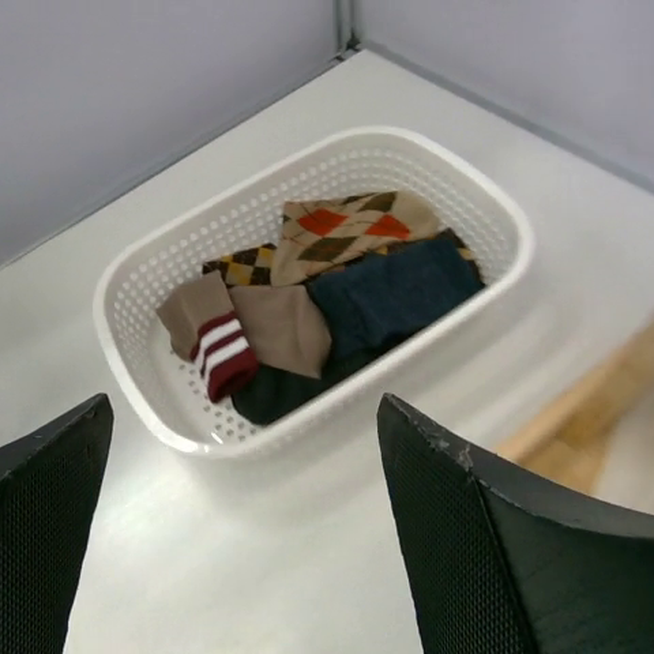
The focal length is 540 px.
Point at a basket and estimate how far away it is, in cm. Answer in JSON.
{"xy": [367, 160], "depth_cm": 54.5}
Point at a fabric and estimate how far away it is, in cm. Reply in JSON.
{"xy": [285, 326], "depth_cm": 47.8}
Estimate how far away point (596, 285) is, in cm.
48.8
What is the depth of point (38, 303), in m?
0.598
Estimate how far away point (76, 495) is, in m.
0.119
